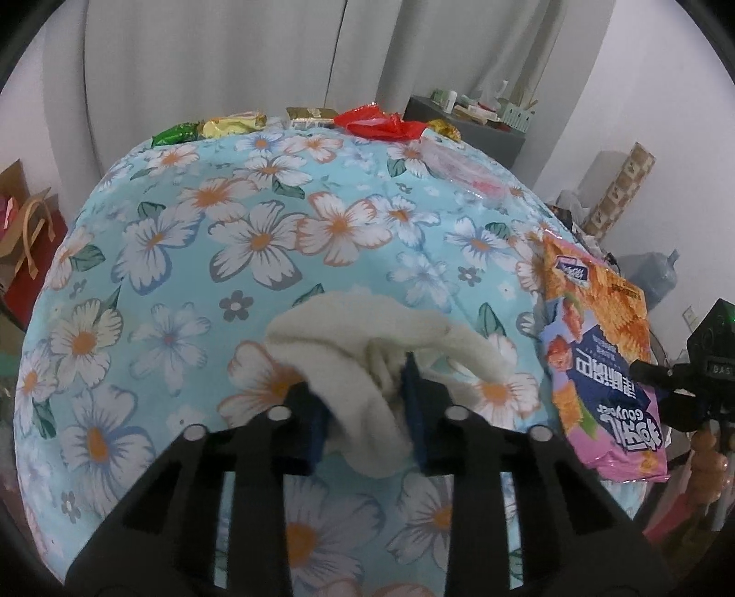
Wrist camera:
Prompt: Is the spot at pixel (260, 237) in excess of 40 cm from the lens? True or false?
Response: false

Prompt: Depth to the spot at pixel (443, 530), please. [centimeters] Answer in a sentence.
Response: The camera is separated from the spot at pixel (443, 530) by 8.6 cm.

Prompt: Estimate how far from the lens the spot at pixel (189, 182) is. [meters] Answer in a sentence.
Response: Measured from the camera, the spot at pixel (189, 182) is 0.194 m away.

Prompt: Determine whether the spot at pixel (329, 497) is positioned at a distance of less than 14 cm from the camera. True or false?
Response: true

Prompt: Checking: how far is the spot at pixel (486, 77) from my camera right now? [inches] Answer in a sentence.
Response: From where the picture was taken, the spot at pixel (486, 77) is about 41.2 in away.

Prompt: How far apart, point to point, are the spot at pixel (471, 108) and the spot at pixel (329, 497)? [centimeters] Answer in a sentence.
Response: The vector from the spot at pixel (471, 108) to the spot at pixel (329, 497) has a length of 138.7 cm.

